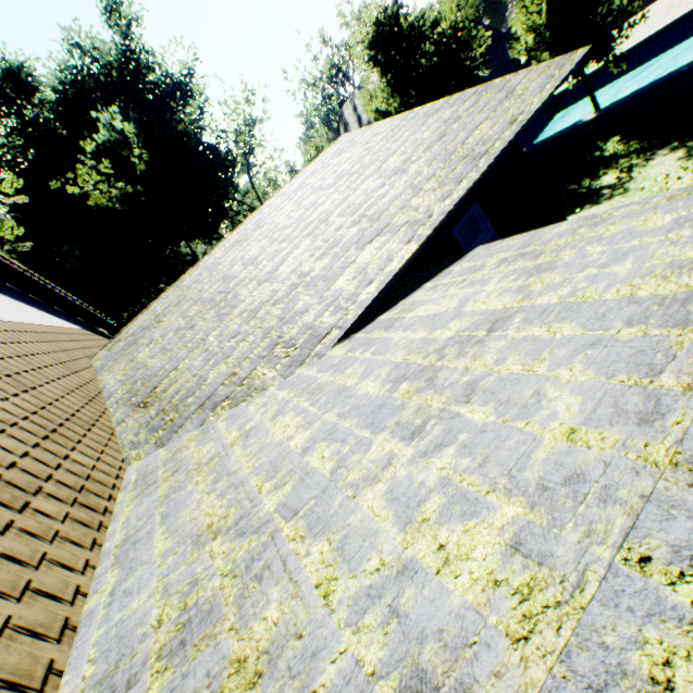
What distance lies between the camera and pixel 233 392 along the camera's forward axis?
4.68m

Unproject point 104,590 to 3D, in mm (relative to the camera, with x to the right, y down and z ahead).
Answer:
(-1610, 1624, 2321)

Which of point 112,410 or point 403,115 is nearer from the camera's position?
point 112,410

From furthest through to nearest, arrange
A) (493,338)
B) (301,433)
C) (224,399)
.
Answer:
(224,399), (301,433), (493,338)

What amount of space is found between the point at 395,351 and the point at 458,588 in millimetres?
2152

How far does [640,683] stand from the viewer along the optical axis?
0.77 meters

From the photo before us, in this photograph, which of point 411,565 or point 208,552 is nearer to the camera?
point 411,565

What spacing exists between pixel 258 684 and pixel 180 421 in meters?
4.15

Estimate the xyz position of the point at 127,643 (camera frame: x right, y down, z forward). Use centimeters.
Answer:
(-111, 150, 176)

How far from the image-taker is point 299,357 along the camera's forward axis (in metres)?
4.46

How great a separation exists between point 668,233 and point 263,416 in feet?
11.8

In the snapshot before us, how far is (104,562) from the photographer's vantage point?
2.66 m

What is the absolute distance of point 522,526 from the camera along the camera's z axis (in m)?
1.21

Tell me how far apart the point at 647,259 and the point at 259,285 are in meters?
5.83

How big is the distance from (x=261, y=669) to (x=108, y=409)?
648 centimetres

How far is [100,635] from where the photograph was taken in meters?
1.93

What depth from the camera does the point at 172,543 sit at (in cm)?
237

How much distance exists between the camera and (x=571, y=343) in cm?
192

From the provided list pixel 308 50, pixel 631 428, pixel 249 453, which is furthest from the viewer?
pixel 308 50

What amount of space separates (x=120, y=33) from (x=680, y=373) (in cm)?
5523

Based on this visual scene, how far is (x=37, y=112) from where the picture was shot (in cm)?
3634

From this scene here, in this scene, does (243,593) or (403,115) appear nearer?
(243,593)

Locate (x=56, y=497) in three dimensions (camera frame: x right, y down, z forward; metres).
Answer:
(-2.54, 1.32, 3.04)
